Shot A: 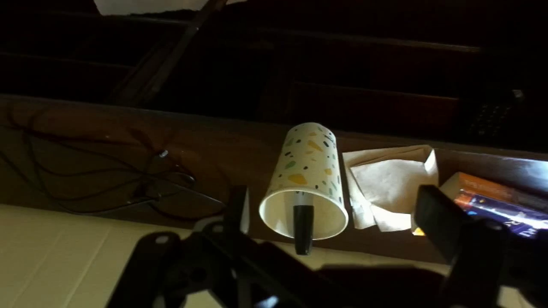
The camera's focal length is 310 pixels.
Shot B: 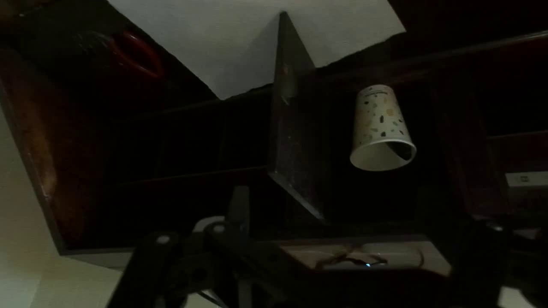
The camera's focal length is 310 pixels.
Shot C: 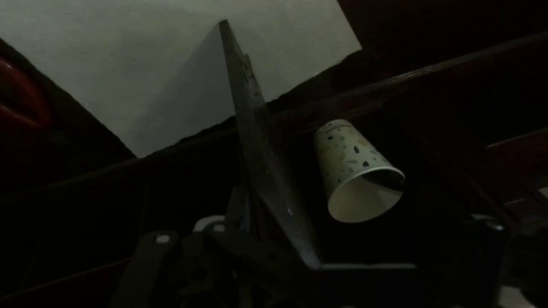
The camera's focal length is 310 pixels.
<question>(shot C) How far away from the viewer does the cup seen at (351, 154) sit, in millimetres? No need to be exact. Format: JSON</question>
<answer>{"estimate_mm": 346}</answer>
